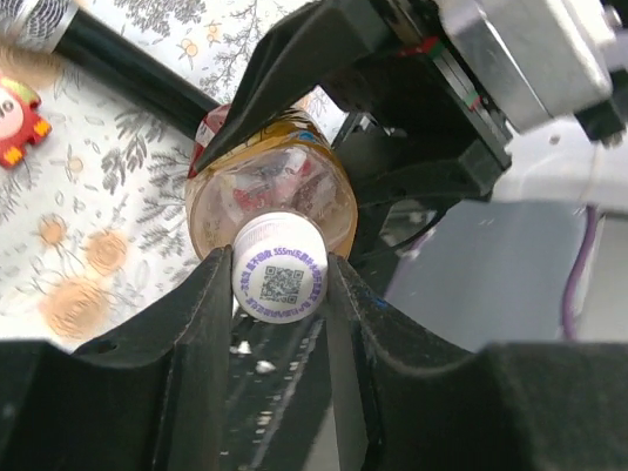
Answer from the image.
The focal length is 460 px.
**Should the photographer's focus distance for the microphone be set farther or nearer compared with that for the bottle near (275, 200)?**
farther

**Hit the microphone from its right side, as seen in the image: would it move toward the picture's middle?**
no

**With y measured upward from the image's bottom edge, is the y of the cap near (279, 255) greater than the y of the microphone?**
no

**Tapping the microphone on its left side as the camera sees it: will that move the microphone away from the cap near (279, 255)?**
no

